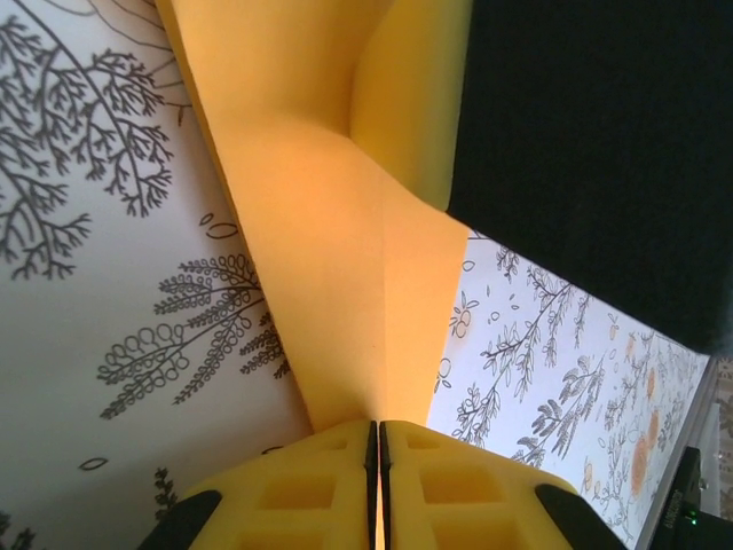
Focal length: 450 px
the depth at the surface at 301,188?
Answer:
about 8.3 cm
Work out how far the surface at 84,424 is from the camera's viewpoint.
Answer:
about 6.2 cm
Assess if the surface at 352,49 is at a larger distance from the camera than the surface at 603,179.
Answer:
yes
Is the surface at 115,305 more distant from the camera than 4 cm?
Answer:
yes
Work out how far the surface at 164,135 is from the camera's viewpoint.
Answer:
about 6.9 cm
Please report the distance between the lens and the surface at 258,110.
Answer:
about 7.6 cm
